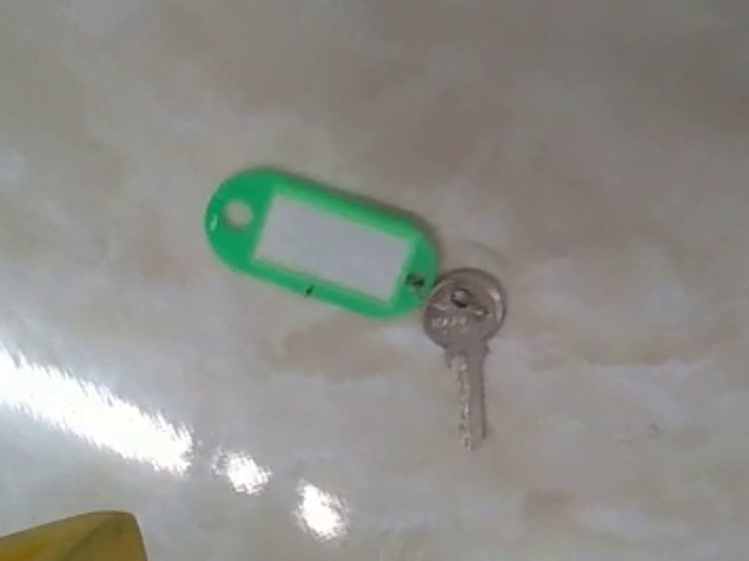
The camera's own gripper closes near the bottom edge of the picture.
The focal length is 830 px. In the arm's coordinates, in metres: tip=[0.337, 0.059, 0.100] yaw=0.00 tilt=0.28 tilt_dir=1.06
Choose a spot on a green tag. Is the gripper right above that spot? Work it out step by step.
Green tag: at (319, 241)
Spot straight below the gripper: (424, 315)
Gap right in the picture ≈ -0.022 m
Gap up in the picture ≈ 0.017 m
Picture right, in the arm's axes = (cos(yaw), sin(yaw)) = (cos(0.00), sin(0.00)) = (1.000, 0.000)
Picture up, in the arm's axes = (-sin(yaw), cos(yaw)) = (0.000, 1.000)
Move = gap right × picture right + gap up × picture up = -0.022 × (1.000, 0.000) + 0.017 × (0.000, 1.000) = (-0.022, 0.017) m
Target = tip + move = (0.337, 0.059) + (-0.022, 0.017) = (0.315, 0.076) m
Distance to move = √((-0.022)² + 0.017²) = 0.028 m
Lined up (within 0.02 m)? 0.028 ≥ 0.02, so no
